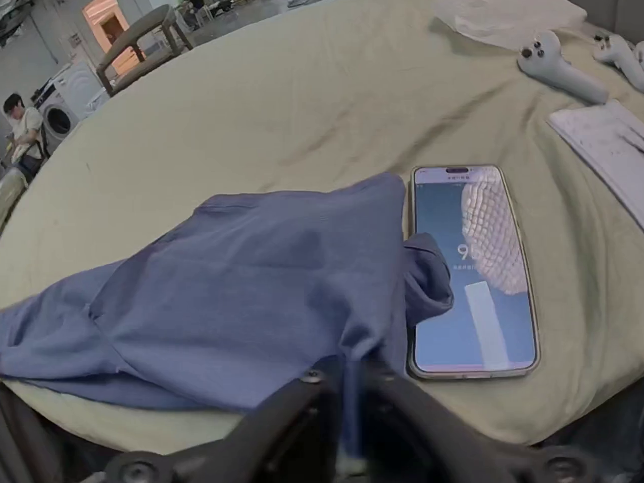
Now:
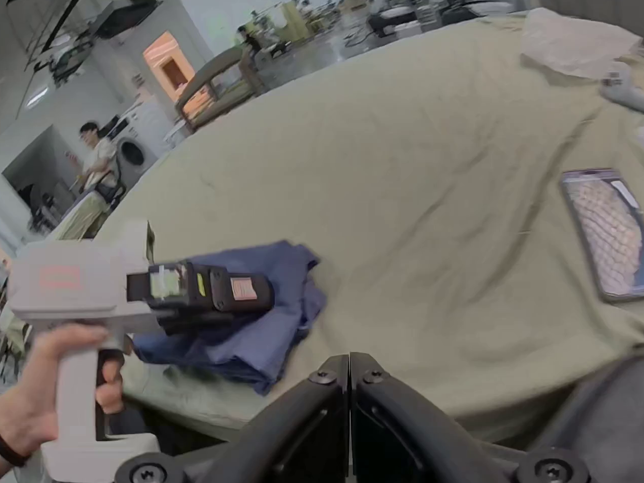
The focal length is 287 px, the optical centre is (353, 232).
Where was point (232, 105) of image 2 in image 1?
[151, 68]
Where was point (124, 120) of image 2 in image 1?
[51, 86]
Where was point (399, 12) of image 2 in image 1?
out of view
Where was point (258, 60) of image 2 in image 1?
[199, 17]
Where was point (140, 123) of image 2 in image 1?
[66, 88]
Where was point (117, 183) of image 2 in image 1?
[43, 154]
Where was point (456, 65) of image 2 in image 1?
[355, 28]
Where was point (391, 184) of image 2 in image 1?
[217, 175]
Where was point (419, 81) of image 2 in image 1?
[307, 46]
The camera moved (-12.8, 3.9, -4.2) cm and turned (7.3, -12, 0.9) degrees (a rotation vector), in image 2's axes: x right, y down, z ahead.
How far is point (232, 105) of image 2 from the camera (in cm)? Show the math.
Same point in image 1: (151, 68)
Lens distortion: too large to triangulate
Depth by eye ≈ 163.2 cm
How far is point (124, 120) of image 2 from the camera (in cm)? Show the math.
Same point in image 1: (51, 86)
Lens distortion: too large to triangulate
Depth by eye ≈ 217.1 cm
